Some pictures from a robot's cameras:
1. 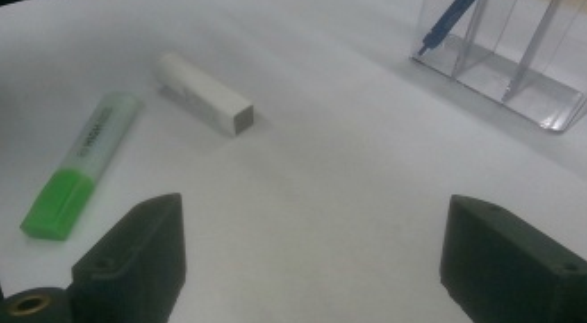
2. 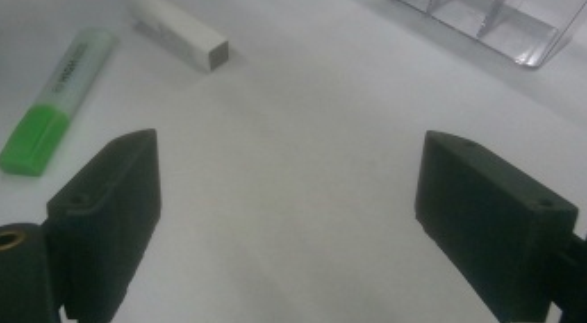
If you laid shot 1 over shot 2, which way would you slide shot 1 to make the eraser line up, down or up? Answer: up
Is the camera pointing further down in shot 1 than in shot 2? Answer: no
